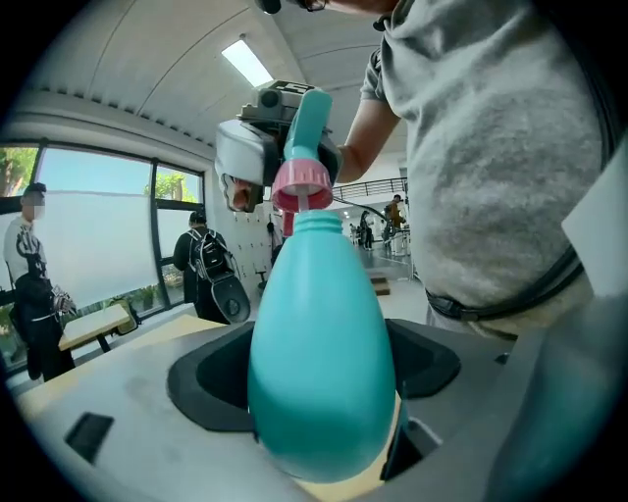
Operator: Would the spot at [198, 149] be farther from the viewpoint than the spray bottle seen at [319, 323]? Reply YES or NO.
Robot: YES.
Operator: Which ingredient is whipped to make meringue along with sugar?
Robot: Egg whites
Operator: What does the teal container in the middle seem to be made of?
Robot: It seems to be made of plastic.
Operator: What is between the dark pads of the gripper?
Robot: A teal bottle is between the gripper's dark pads.
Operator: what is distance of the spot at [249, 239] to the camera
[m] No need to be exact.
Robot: Relative to the camera, the spot at [249, 239] sits at a depth of 2.5 m.
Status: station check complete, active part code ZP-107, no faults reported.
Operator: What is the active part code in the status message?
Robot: ZP-107
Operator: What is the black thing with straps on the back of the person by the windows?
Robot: It is a backpack.
